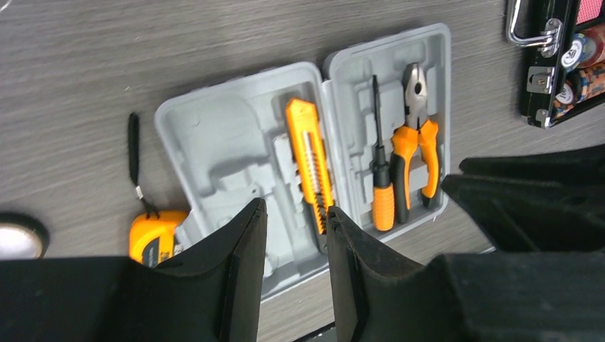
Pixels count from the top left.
I need the actual distance from the yellow tape measure at pixel (153, 235) to point (552, 63), not the on-screen one. 40.9 cm.
I need the actual distance from point (33, 176) to point (66, 300), not the on-screen one. 23.1 cm.
I need the actual distance from point (446, 36) to point (356, 189), not the on-screen one. 15.4 cm.
I need the actual distance from point (85, 201) to point (337, 81), not the on-screen one. 20.7 cm.
Which is closer to the camera if you compare point (66, 300) and the yellow tape measure at pixel (153, 235)? Point (66, 300).
which is nearer, point (552, 63) or point (85, 201) Point (85, 201).
Camera-to-point (446, 36) range? 26.3 cm.
distance from camera to point (356, 189)? 29.0 cm.
